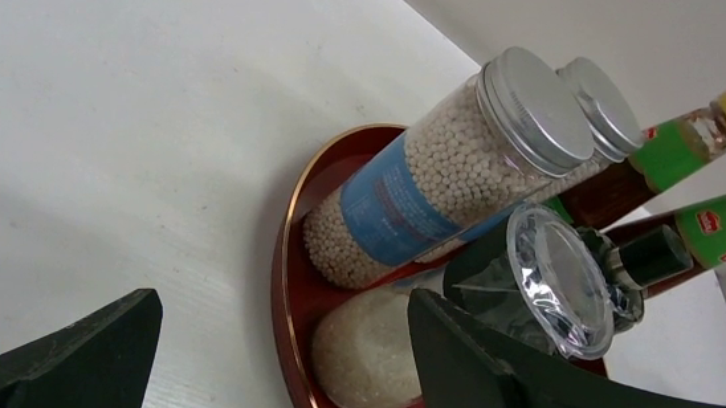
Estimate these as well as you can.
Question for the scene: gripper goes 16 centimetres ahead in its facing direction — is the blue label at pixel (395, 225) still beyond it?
No.
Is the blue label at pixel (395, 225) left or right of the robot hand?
In this image, the blue label at pixel (395, 225) sits on the gripper's right.
